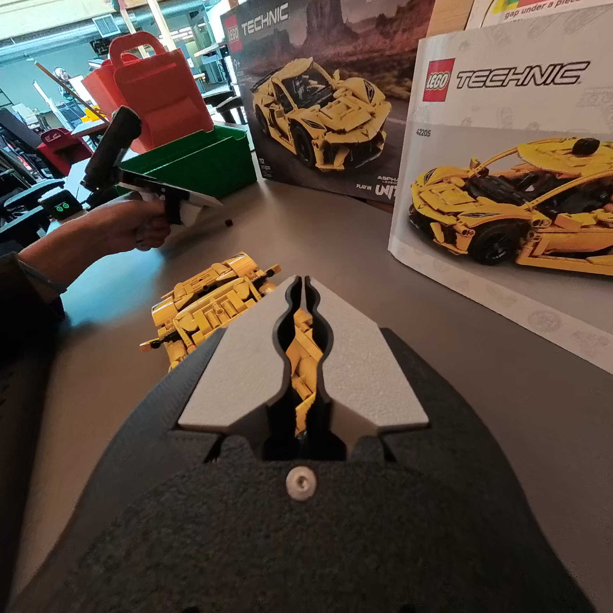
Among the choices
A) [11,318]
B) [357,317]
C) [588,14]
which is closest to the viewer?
[357,317]

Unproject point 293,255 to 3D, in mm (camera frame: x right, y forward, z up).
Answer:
(-19, 373, 73)

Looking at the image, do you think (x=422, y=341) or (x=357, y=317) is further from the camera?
(x=422, y=341)

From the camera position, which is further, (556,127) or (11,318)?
(11,318)

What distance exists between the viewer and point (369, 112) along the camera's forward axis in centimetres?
34.3

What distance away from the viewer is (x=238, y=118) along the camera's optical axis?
5.351 feet

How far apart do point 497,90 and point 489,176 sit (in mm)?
54

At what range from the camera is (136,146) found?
3.343 feet

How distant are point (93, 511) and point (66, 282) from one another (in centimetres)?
47.8

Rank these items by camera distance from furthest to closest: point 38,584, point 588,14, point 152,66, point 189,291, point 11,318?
1. point 152,66
2. point 11,318
3. point 189,291
4. point 588,14
5. point 38,584

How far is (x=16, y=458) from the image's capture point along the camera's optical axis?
232mm

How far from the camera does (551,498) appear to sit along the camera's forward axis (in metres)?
0.149

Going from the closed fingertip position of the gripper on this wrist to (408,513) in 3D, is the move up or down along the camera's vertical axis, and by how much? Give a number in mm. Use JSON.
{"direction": "down", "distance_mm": 52}

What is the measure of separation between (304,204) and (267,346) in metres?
0.441

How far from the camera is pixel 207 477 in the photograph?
5.0 cm

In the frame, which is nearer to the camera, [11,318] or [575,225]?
[575,225]

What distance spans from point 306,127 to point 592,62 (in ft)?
1.205

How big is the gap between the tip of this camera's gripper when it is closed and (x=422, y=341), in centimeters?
14.4

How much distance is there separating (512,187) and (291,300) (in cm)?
20.0

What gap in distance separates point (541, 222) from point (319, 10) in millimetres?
364

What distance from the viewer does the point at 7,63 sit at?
12.930 ft

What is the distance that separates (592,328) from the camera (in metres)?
0.186

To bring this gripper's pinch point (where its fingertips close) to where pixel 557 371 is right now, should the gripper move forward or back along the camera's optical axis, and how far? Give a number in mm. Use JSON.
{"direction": "forward", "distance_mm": 41}

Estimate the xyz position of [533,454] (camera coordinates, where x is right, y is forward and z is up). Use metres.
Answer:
(0.145, 0.164, -0.095)

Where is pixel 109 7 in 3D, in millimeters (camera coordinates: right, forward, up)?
(-3163, 4139, 4807)

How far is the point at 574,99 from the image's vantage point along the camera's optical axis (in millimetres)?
153

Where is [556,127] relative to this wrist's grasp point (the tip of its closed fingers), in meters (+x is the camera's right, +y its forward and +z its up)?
(0.159, 0.011, 0.099)
